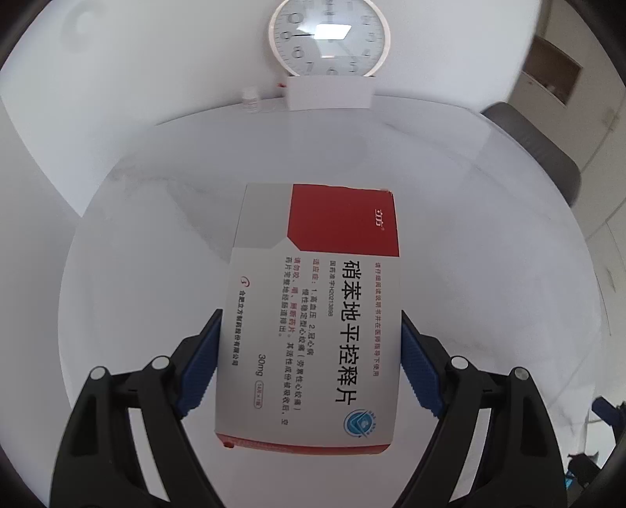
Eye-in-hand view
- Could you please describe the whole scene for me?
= A red and white medicine box with Chinese writing sits between the two black and blue jaws of a gripper, over a round white table. A round clock stands at the far edge of the table near a white wall. A dark chair back is visible on the right.
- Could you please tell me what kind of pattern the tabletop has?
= Faint grey marble-like veining
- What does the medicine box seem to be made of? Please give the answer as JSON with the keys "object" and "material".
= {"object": "medicine box", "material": "cardboard"}
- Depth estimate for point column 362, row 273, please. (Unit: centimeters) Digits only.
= 10.4
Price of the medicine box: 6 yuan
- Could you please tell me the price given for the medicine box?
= The medicine box is priced at 6 yuan.
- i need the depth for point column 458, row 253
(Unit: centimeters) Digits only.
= 29.4
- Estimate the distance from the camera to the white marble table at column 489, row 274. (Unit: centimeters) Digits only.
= 28.0
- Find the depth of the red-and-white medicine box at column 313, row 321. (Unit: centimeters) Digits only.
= 9.5
